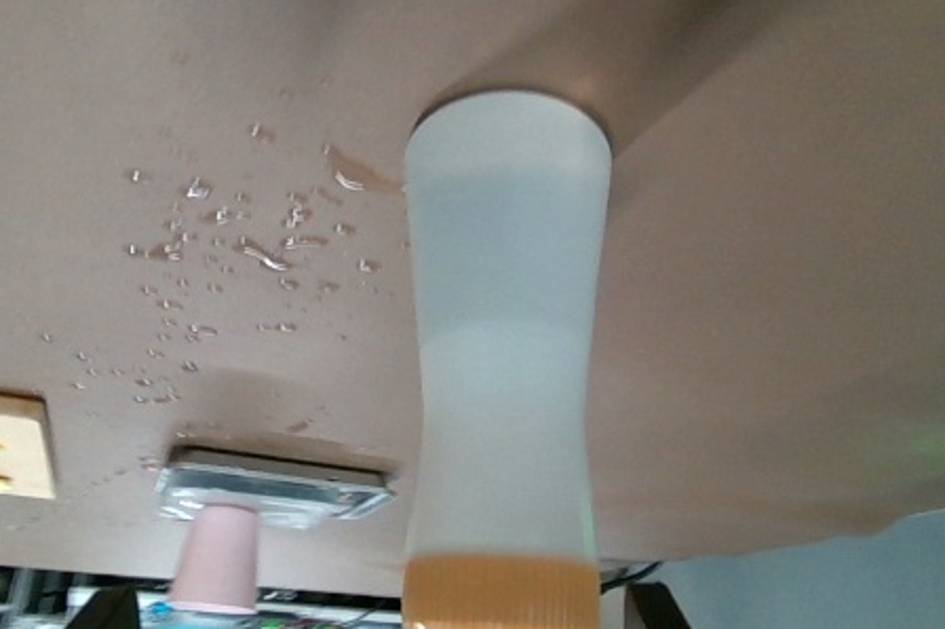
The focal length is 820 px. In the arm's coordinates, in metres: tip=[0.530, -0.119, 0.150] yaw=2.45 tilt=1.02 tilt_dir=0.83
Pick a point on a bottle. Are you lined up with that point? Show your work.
Bottle: pixel (505, 399)
Spot straight below the gripper: (437, 11)
Gap right in the image ≈ 0.026 m
Gap up in the image ≈ -0.045 m
Image right, in the arm's axes = (cos(yaw), sin(yaw)) = (cos(2.45), sin(2.45)) = (-0.770, 0.638)
Image up, in the arm's axes = (-sin(yaw), cos(yaw)) = (-0.638, -0.770)
Move = gap right × image right + gap up × image up = 0.026 × (-0.770, 0.638) + (-0.045) × (-0.638, -0.770) = (0.009, 0.051) m
New position = tip + move = (0.530, -0.119) + (0.009, 0.051) = (0.539, -0.068) m
Length of the move = √(0.009² + 0.051²) = 0.052 m
Lined up (within 0.02 m)? 0.052 ≥ 0.02, so no
